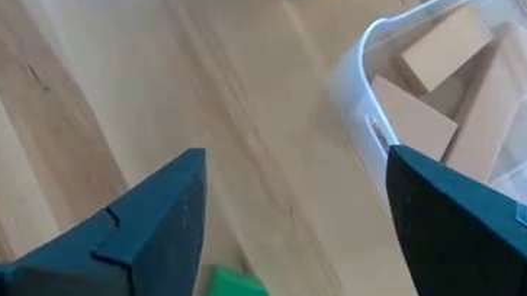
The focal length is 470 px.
- Is the tan block @ (424, 128) to the left of the parallel jaws?
(A) Yes
(B) No
- B
- Looking at this image, if the gripper moves 30 cm forward, will the fingertips stop short of the tan block @ (424, 128)?
(A) No
(B) Yes
- A
